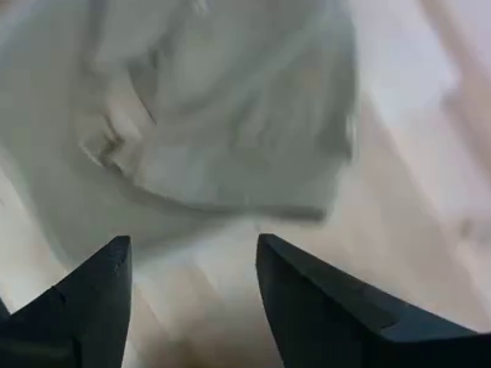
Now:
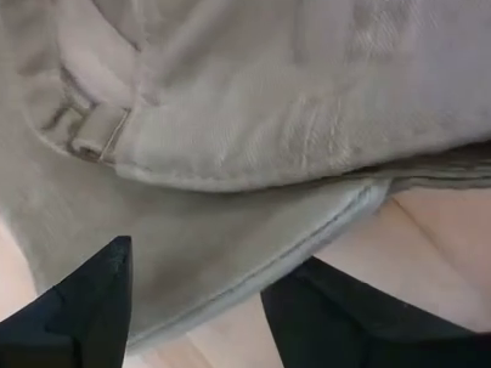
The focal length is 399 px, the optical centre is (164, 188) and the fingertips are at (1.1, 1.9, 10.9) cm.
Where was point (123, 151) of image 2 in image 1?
[139, 174]
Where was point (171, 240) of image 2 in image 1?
[154, 222]
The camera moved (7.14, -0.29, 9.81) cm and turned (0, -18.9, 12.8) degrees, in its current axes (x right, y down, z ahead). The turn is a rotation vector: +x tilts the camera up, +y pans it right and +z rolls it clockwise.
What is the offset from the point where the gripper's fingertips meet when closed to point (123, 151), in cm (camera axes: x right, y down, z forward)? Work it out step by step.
Same point in image 1: (139, 174)
Lens distortion: small
Corrected for the turn = (139, 174) rotated by (0, 18.9, -12.8) degrees = (269, 165)
Disparity in x = 269 − 123 = 146 px
Pixels from centre = 269 − 164 = 105 px
Depth = (focal length × move right − pixels from centre × move ahead) ÷ disparity = (399 × 7.14 − 105 × 9.81) ÷ 146 = (2848.86 − 1030.05) ÷ 146 = 1818.81 ÷ 146 = 12.5 cm
Right of the camera = (x − centre x) × depth ÷ focal length = (123 − 164) × 12.5 ÷ 399 = -1.3 cm
Down from the camera = (y − centre y) × depth ÷ focal length = (151 − 188) × 12.5 ÷ 399 = -1.2 cm
Offset = (right, down, depth) − fingertips = (-1.3, -1.2, 12.5) − (1.1, 1.9, 10.9) = (-2.4, -3.1, 1.6) cm
Between the fingers? no
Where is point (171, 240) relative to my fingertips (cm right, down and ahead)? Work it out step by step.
Same point in image 1: (154, 222)
Lens distortion: small
Corrected for the turn = (154, 222) rotated by (0, 18.9, -12.8) degrees = (297, 210)
Disparity in x = 297 − 171 = 126 px
Pixels from centre = 297 − 164 = 133 px
Depth = (focal length × move right − pixels from centre × move ahead) ÷ disparity = (399 × 7.14 − 133 × 9.81) ÷ 126 = (2848.86 − 1304.73) ÷ 126 = 1544.13 ÷ 126 = 12.3 cm
Right of the camera = (x − centre x) × depth ÷ focal length = (171 − 164) × 12.3 ÷ 399 = 0.2 cm
Down from the camera = (y − centre y) × depth ÷ focal length = (240 − 188) × 12.3 ÷ 399 = 1.6 cm
Offset = (right, down, depth) − fingertips = (0.2, 1.6, 12.3) − (1.1, 1.9, 10.9) = (-0.9, -0.3, 1.4) cm
Between the fingers? maybe
